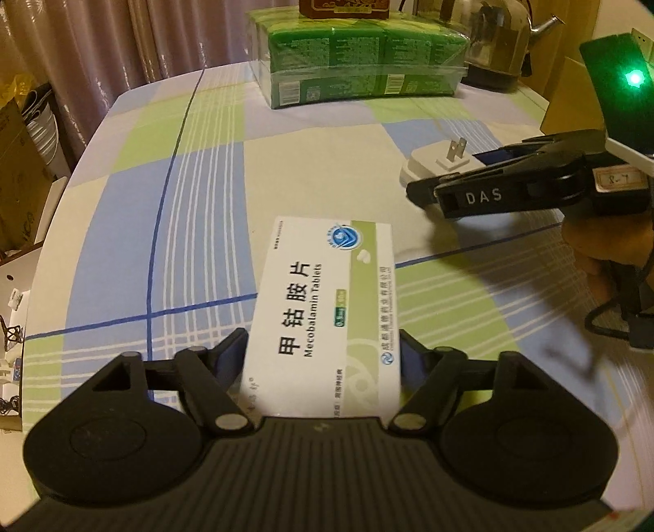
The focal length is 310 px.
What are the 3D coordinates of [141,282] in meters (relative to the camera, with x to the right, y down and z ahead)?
(-0.115, 0.010, 0.169)

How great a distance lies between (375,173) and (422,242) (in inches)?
3.00

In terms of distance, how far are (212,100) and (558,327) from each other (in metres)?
0.408

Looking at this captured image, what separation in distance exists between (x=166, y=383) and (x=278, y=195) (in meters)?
0.161

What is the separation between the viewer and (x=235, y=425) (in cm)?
6.0

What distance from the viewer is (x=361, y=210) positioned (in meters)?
0.217

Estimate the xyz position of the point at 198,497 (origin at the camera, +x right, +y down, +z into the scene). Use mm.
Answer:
(-22, 39, 38)

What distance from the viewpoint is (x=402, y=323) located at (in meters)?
0.169

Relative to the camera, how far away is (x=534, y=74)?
0.378 m

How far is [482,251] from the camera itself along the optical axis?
205mm

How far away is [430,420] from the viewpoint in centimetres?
6.1

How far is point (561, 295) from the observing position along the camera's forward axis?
0.188 m

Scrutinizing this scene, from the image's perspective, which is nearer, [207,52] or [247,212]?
[247,212]

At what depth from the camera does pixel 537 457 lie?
42 millimetres

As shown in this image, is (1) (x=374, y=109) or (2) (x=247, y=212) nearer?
(2) (x=247, y=212)

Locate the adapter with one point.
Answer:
(442, 162)

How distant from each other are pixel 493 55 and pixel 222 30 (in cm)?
96.9

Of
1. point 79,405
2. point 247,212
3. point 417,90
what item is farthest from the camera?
point 417,90

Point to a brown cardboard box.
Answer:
(572, 94)
